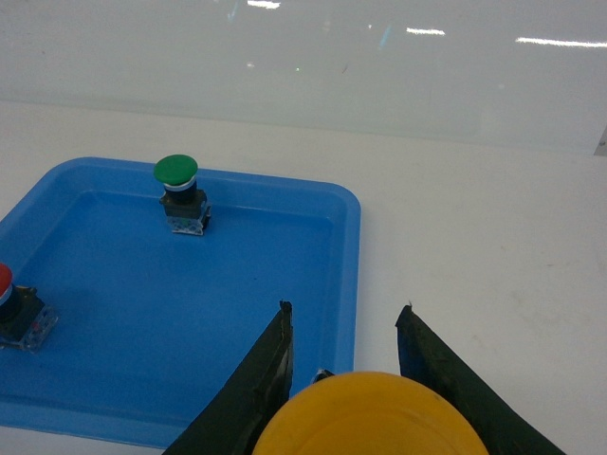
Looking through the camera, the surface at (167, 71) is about 0.527 m away.
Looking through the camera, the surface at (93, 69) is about 0.536 m away.
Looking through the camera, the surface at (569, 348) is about 0.322 m away.
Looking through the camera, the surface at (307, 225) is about 0.399 m away.
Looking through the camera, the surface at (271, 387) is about 0.072 m away.
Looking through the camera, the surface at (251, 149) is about 0.492 m away.
